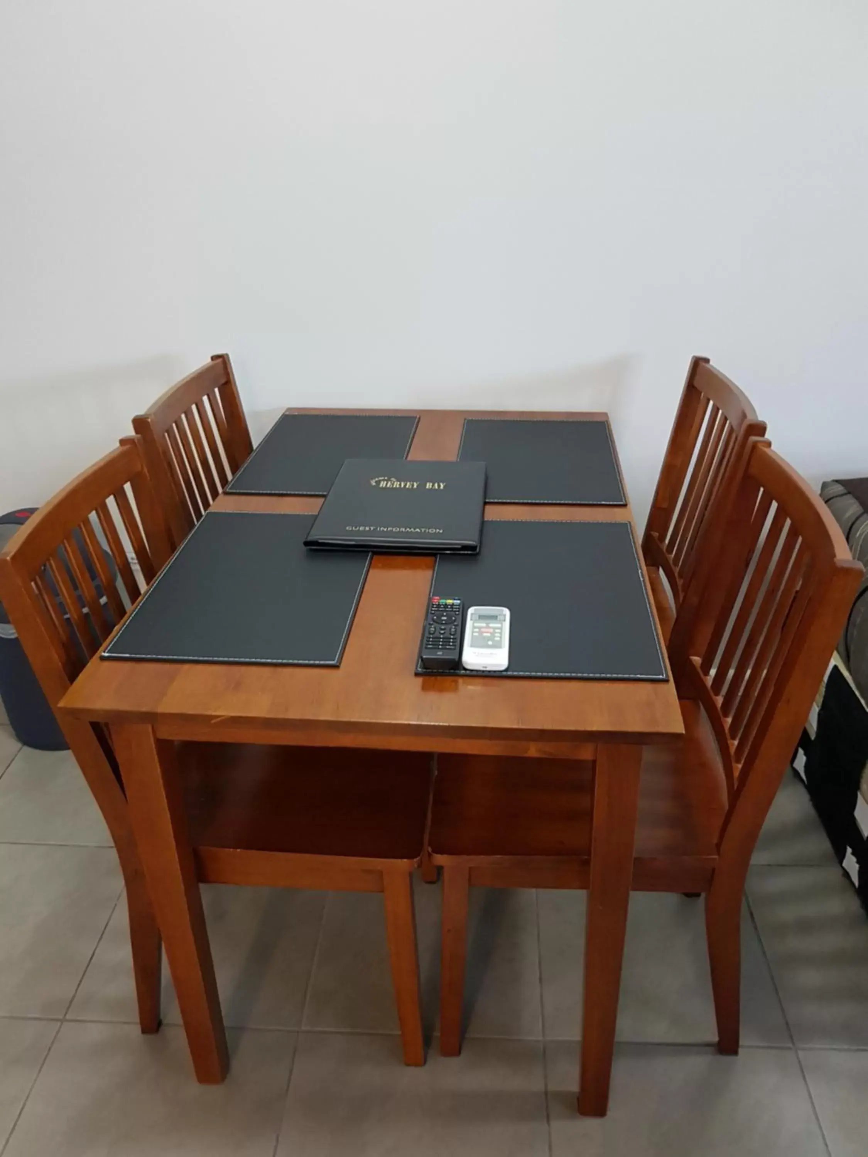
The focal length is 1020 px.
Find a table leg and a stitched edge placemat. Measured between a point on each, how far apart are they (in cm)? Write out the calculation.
Table leg: pixel (607, 914), depth: about 138.0 cm
Stitched edge placemat: pixel (178, 559), depth: about 151.5 cm
Difference across the image: about 78.2 cm
Depth difference = 151.5 - 138.0 = 13.5 cm
Straight-line distance = sqrt(difference across the image^2 + depth difference^2) = sqrt(78.2^2 + 13.5^2) = 79.4 cm
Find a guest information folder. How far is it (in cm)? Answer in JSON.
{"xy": [402, 507], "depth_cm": 160.6}
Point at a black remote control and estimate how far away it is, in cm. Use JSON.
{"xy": [442, 635], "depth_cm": 129.1}
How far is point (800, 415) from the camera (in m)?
2.10
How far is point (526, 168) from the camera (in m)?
1.88
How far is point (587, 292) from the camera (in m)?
1.99
